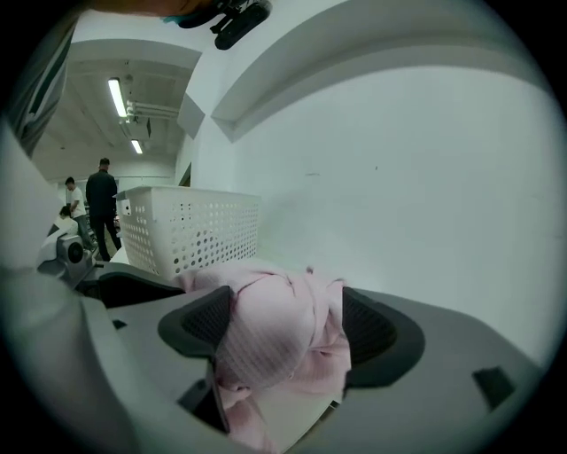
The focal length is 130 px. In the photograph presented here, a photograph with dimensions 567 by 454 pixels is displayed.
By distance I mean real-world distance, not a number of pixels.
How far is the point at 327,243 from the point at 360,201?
14.0 centimetres

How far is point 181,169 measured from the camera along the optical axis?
6.922 ft

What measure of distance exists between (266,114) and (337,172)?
445mm

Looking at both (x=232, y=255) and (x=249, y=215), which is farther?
(x=249, y=215)

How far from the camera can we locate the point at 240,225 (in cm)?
32.9

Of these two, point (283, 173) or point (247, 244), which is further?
point (283, 173)

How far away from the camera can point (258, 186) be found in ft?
1.848

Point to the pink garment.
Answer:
(267, 341)

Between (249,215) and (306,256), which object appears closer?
(249,215)

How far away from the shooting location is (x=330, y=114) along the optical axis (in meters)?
0.299

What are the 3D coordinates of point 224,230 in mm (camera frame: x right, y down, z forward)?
(-126, 8, 272)

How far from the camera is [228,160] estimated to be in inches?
28.97

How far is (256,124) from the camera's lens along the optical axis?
542 mm

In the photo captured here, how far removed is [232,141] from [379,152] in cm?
80.6

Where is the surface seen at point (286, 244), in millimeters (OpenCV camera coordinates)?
(10, 63, 467)

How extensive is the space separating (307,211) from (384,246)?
0.742 ft

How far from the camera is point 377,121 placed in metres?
0.223

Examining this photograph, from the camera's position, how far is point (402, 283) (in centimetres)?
22.5
